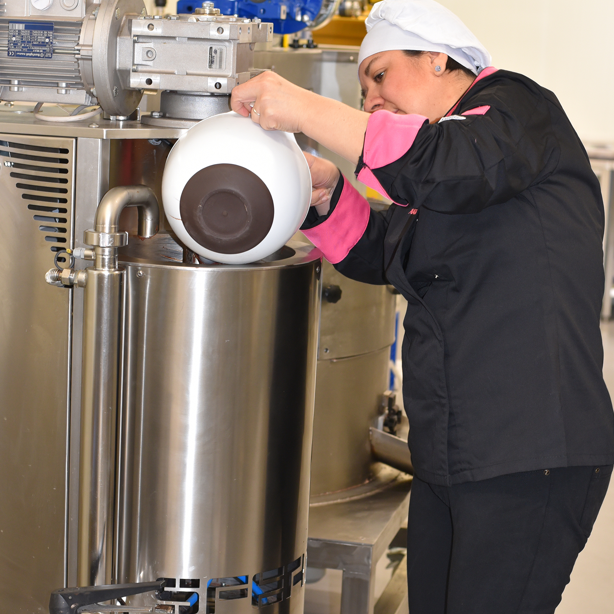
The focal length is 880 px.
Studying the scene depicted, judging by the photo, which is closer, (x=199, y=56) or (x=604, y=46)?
(x=199, y=56)

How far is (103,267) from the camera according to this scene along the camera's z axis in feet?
3.34

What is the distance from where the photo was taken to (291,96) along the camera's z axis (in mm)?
1039

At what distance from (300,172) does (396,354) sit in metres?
2.84

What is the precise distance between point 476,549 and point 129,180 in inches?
26.4

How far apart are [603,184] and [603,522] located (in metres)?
2.92

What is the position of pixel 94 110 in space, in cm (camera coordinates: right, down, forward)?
(-30, -28, 123)

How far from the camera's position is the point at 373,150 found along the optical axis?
3.30ft

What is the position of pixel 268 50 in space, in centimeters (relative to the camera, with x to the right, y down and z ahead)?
(-9, -62, 212)

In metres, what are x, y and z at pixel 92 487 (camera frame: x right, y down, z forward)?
(-0.26, 0.22, 1.05)

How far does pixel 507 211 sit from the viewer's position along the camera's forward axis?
113cm

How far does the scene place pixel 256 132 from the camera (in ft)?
3.35

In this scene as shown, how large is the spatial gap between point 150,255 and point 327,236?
31 centimetres

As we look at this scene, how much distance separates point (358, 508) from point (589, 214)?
934 millimetres

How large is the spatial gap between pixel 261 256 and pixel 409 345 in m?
0.28

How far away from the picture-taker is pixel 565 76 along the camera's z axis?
5764 millimetres

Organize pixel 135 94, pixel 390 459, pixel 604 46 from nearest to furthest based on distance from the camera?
pixel 135 94 → pixel 390 459 → pixel 604 46

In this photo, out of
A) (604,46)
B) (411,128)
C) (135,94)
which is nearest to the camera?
(411,128)

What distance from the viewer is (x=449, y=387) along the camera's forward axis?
3.83ft

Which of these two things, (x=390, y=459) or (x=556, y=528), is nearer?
(x=556, y=528)

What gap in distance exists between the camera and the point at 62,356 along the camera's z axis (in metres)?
1.10

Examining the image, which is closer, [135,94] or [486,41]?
[135,94]

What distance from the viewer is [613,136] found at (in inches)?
227
